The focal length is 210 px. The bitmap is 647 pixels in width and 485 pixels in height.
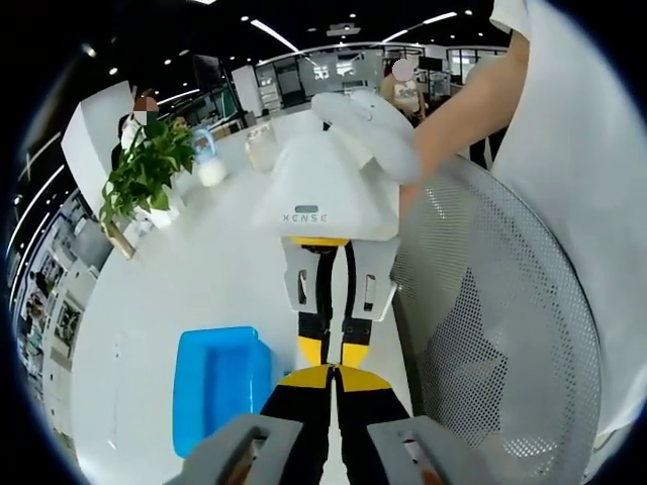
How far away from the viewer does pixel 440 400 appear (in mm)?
177

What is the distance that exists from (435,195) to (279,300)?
0.836ft

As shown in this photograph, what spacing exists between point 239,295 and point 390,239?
0.262m

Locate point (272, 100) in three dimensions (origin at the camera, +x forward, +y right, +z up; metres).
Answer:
(4.096, -1.660, 4.151)

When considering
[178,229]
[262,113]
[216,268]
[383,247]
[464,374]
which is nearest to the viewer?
[383,247]

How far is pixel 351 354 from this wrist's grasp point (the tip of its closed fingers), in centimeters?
5.3

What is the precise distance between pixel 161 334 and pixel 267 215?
38.6 centimetres

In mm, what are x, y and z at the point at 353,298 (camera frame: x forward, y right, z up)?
(157, 12, -27)

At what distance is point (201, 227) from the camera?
461 millimetres

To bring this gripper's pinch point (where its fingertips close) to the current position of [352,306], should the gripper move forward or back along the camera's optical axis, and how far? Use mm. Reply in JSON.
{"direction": "forward", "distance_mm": 42}

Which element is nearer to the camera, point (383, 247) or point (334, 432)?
point (383, 247)

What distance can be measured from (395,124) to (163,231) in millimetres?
734

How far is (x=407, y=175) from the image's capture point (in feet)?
0.263

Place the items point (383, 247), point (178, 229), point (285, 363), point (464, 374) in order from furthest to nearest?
point (178, 229), point (285, 363), point (464, 374), point (383, 247)

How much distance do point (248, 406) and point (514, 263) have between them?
1.052ft

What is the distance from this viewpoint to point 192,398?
0.603 ft

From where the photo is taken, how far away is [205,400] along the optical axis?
0.200 meters

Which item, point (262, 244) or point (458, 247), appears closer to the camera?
point (458, 247)

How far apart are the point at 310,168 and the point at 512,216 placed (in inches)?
7.11

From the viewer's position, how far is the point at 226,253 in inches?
14.85

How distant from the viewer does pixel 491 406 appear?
0.118 m

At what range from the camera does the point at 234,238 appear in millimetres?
401

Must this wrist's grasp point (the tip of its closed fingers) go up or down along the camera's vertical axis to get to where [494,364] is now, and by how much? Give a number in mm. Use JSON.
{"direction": "down", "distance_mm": 34}

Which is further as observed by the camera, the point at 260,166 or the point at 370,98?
the point at 260,166

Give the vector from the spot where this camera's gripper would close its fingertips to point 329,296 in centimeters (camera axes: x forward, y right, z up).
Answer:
(6.0, -1.0, 3.0)

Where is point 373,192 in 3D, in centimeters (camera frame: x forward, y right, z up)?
(8.7, 1.5, 3.0)

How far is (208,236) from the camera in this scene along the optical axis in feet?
1.398
